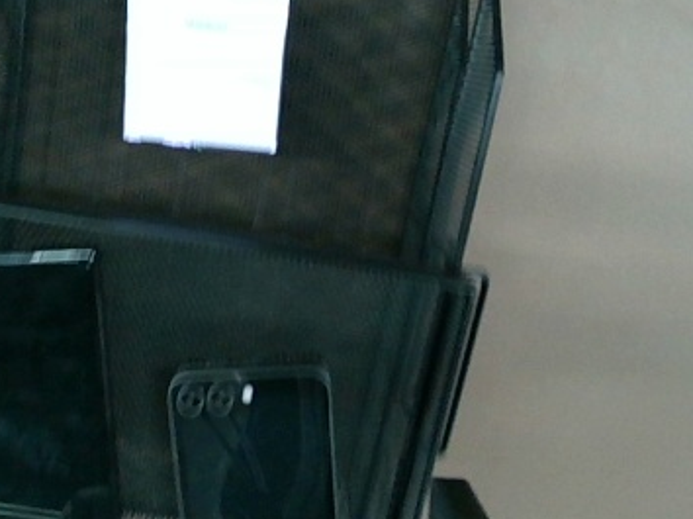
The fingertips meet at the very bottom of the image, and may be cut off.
How deep is the phone at column 20, row 314 relative to the fingertips, in the gripper's pointing direction in centimeters? Return JSON.
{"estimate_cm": 19.8}
What's the lateral misalignment of the phone at column 20, row 314 relative to the jaws in centimeters? Return JSON. Positive means right.
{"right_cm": -10.3}
